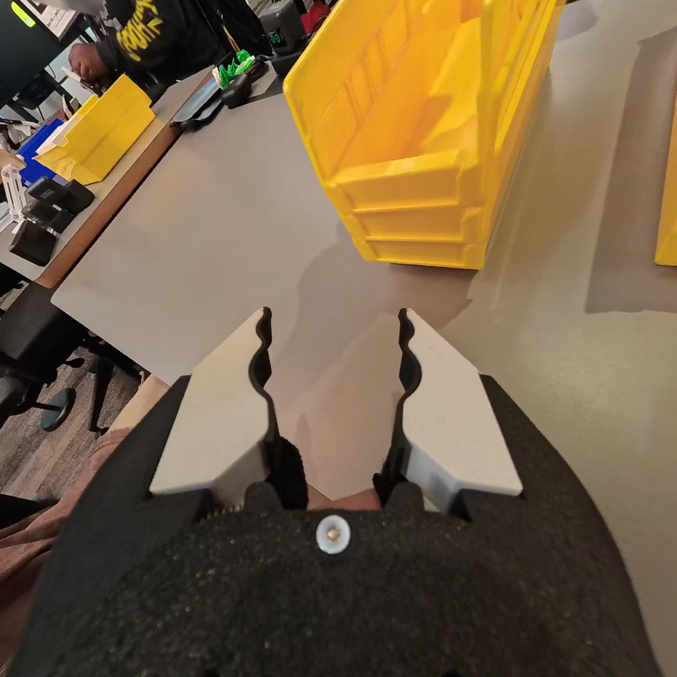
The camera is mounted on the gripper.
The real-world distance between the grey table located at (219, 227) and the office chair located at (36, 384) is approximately 107.4 centimetres.
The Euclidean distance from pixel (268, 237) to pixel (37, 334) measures 105.3 centimetres.
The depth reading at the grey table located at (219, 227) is 44.2 centimetres.
